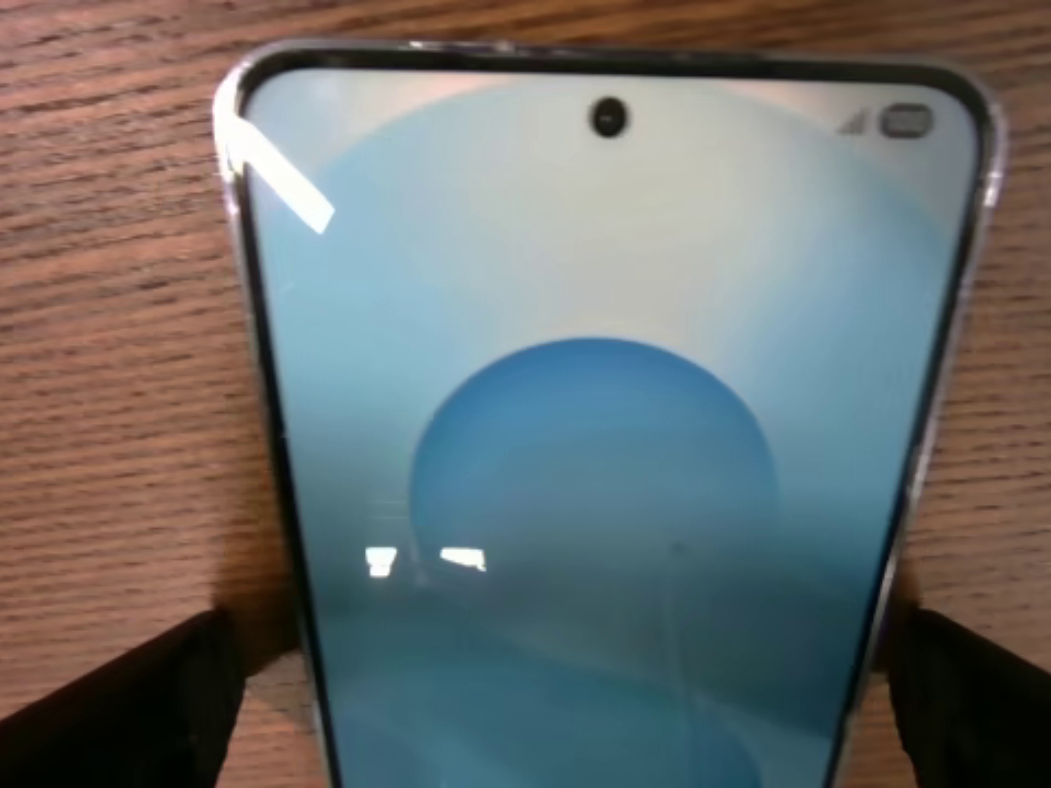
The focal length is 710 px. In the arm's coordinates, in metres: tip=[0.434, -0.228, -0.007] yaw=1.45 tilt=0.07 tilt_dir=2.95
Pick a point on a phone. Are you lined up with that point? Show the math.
Phone: at (605, 255)
Going straight down, the gripper lands at: (567, 647)
Gap right in the picture ≈ 0.004 m
Gap up in the picture ≈ 0.054 m
Picture right, in the arm's axes = (cos(yaw), sin(yaw)) = (cos(1.45), sin(1.45)) = (0.121, 0.993)
Picture up, in the arm's axes = (-sin(yaw), cos(yaw)) = (-0.993, 0.121)
Move = gap right × picture right + gap up × picture up = 0.004 × (0.121, 0.993) + 0.054 × (-0.993, 0.121) = (-0.053, 0.011) m
New position = tip + move = (0.434, -0.228) + (-0.053, 0.011) = (0.381, -0.217) m
Distance to move = √((-0.053)² + 0.011²) = 0.054 m
Lined up (within 0.02 m)? 0.054 ≥ 0.02, so no
